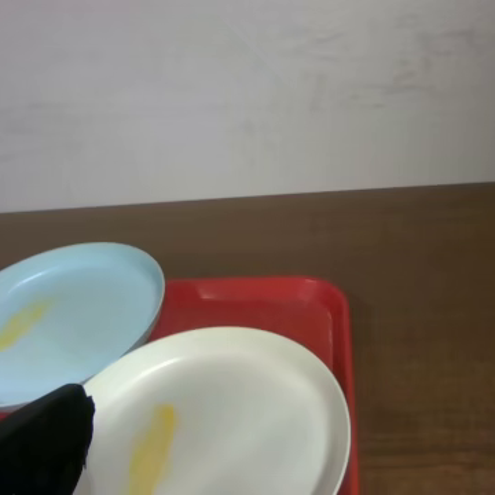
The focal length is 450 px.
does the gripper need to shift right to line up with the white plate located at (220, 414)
nope

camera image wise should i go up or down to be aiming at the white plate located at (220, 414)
Head down to aim at the white plate located at (220, 414).

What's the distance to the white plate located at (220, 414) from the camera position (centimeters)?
Its depth is about 29.8 centimeters.

